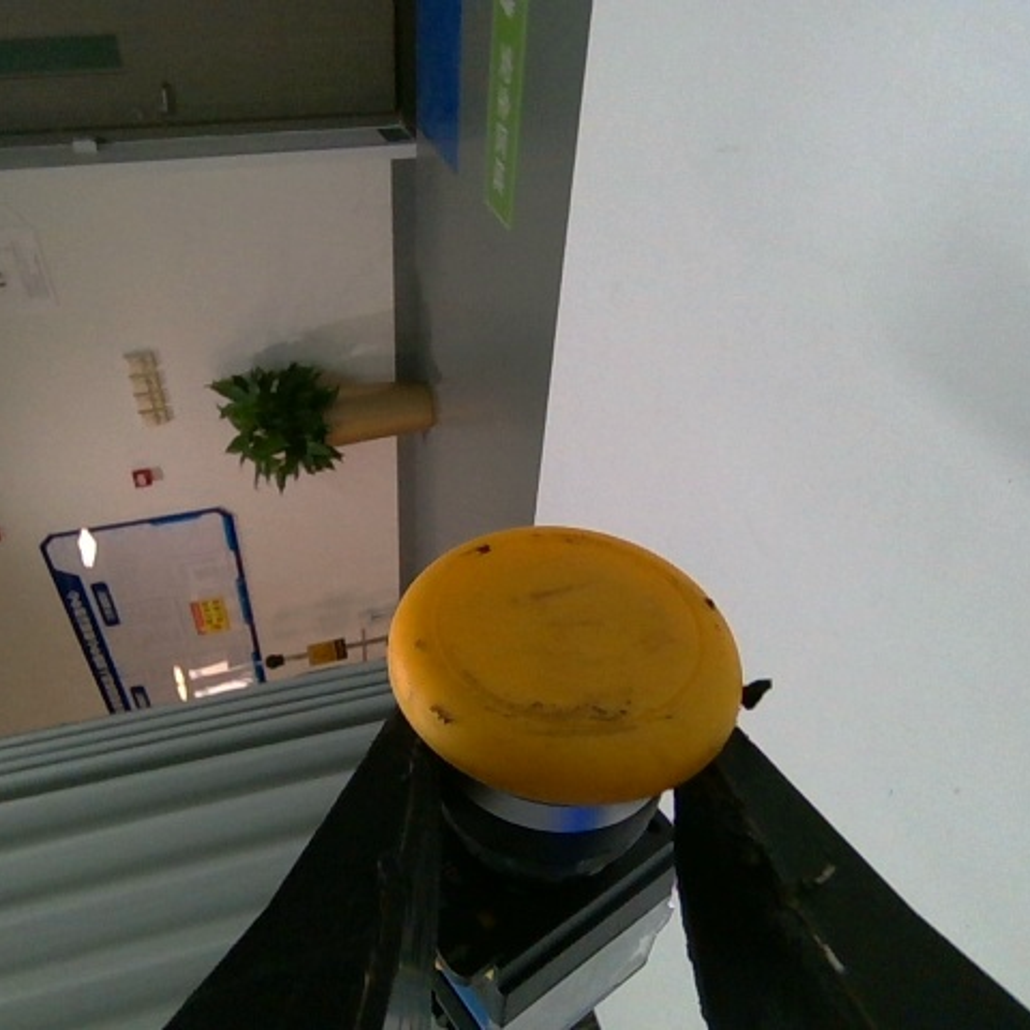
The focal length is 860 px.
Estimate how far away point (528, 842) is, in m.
0.085
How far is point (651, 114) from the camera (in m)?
0.352
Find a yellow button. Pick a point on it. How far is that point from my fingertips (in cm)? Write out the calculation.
Where the fingertips would meet: pixel (527, 716), depth ≈ 10.0 cm
Yellow button: pixel (561, 664), depth ≈ 8.0 cm
Forward = object depth − fingertip depth = 8.0 − 10.0 = -2.0 cm
Right of the fingertips ≈ 0.2 cm
Down from the fingertips ≈ -0.9 cm
Straight-line distance = √(forward² + right² + down²) = √((-2.0)² + 0.2² + (-0.9)²) = 2.2 cm
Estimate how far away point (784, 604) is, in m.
0.325
